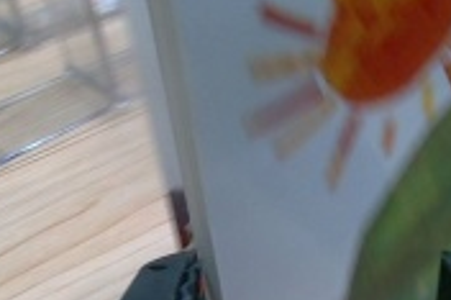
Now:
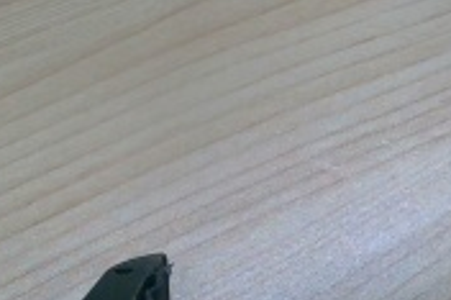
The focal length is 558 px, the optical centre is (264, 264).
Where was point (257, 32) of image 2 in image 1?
[67, 264]
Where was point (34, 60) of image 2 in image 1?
out of view
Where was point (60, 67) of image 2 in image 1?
out of view
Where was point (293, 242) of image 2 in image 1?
out of view
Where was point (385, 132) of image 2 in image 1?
out of view
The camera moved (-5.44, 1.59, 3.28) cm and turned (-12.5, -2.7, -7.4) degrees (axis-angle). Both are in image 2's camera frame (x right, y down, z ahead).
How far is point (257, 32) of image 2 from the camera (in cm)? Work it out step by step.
In image 1: (67, 264)
Lens distortion: small
With the camera's turn undone = (67, 264) rotated by (12.5, 2.7, 7.4) degrees = (101, 117)
Disparity in x = 101 - 257 = -156 px
Pixels from centre = 101 - 264 = -163 px
Depth = (focal length · move right - pixels from centre · move ahead) / disparity = (558 · (-5.44) - (-163) · 3.28) / (-156) = (-3035.52 - (-534.64)) / (-156) = -2500.88 / (-156) = 16.0 cm
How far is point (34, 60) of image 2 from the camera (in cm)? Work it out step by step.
In image 1: out of view, so can't triangulate
Depth by eye ≈ 15.3 cm
